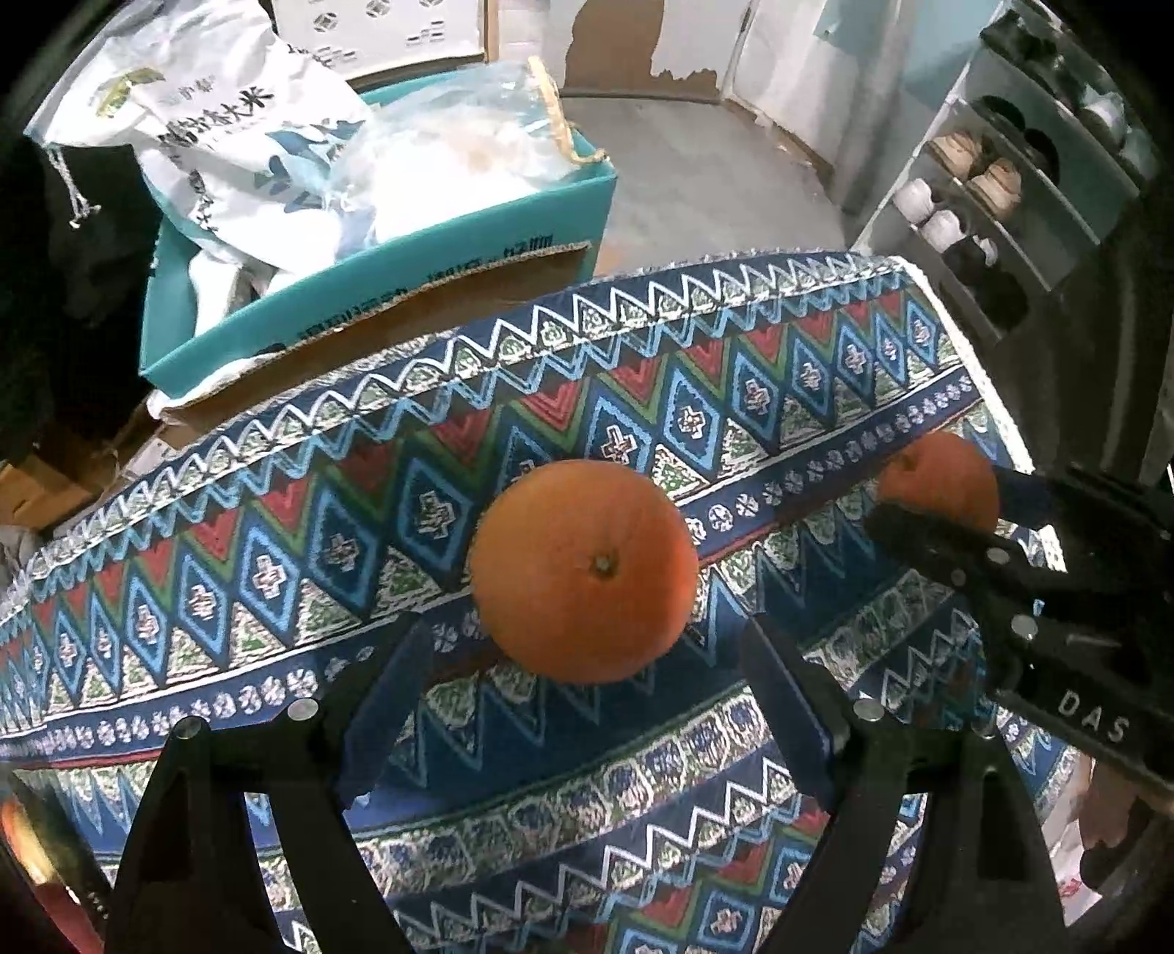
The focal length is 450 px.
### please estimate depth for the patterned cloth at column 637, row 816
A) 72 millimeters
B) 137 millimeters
B

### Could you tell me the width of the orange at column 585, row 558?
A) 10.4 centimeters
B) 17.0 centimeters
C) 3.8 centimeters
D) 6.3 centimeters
D

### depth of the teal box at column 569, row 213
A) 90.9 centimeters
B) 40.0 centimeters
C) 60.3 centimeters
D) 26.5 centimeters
D

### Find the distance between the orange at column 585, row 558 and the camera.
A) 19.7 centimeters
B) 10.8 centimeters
B

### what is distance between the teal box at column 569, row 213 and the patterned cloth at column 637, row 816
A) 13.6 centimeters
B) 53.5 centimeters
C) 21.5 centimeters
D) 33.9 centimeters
D

